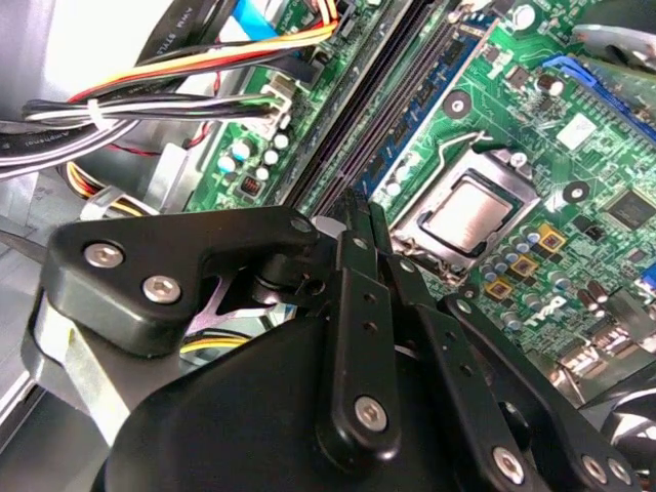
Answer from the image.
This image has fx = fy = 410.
- Q: distance between pixel (303,123) and the CPU socket at (465,216)? In m, please. Answer in JSON.
- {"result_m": 0.089}
- what is distance between pixel (74,88) and pixel (432,82)
In m, please. Answer in JSON.
- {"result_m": 0.166}
- Determine whether pixel (432,82) is positioned farther from the camera than the CPU socket at (465,216). Answer in JSON.
- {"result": false}
